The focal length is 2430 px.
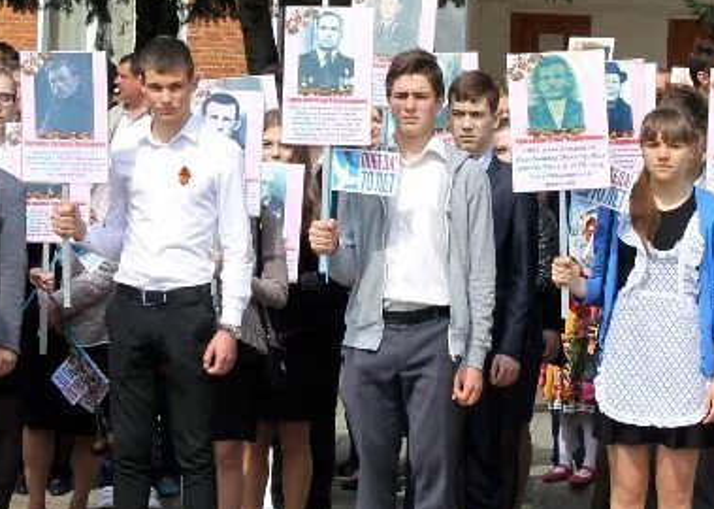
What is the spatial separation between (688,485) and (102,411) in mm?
3176

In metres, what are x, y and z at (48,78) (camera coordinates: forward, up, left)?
(10.07, 0.73, 1.28)

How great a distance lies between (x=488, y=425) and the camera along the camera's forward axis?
31.1 ft

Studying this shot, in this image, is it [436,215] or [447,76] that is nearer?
[436,215]

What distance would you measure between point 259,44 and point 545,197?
9.67 meters

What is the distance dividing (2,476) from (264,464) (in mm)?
1128

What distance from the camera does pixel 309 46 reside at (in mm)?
9592

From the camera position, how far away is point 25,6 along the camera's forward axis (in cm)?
1769

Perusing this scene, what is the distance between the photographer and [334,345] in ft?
34.2

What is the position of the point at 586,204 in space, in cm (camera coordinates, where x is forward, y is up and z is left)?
(1093, 22, -103)

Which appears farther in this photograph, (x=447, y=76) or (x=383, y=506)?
(x=447, y=76)

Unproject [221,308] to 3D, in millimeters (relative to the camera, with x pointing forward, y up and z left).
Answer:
(9084, -200, 506)

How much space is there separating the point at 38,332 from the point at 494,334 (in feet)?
8.22

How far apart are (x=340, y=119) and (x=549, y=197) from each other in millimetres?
2033

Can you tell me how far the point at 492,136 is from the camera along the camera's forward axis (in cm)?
1013

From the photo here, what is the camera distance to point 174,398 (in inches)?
358

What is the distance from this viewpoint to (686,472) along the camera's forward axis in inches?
343

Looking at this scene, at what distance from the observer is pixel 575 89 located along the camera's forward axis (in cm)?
942

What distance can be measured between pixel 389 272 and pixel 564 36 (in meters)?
25.5

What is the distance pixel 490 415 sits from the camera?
31.1 ft

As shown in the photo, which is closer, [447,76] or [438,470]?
[438,470]
